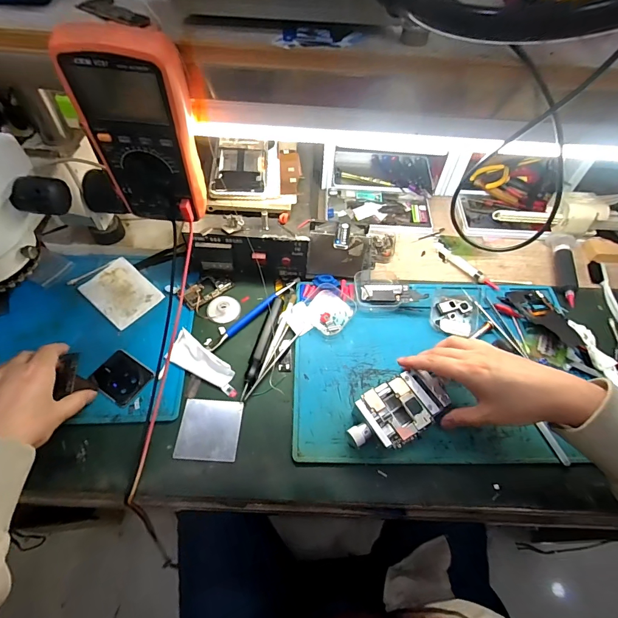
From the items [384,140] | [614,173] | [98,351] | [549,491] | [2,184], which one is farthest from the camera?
[614,173]

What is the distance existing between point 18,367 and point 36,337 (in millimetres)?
131

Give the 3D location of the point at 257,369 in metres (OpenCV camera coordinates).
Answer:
(-0.063, 0.074, 0.453)

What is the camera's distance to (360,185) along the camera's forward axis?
65.8 cm

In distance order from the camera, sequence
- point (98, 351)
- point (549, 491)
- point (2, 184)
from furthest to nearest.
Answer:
point (98, 351) → point (549, 491) → point (2, 184)

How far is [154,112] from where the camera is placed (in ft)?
0.995

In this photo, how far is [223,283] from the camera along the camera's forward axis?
0.539 metres

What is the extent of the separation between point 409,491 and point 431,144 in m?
0.513

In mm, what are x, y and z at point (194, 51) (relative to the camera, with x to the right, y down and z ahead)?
(-95, -214, 307)

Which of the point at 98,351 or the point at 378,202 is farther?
the point at 378,202

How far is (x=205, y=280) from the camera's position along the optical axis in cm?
53.4

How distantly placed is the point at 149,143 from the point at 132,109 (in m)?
0.030

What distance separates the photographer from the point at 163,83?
28.3 centimetres

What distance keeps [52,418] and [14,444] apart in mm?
50

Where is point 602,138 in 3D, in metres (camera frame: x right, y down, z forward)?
(0.595, -0.346, 0.751)

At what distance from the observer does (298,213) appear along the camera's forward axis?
506mm

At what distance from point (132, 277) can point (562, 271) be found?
2.099 feet

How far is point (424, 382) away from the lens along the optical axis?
0.427m

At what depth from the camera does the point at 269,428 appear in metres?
0.425

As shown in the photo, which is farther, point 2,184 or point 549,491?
point 549,491

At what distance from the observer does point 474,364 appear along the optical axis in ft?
1.248

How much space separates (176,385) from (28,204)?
0.237 m

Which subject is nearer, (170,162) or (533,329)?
(170,162)
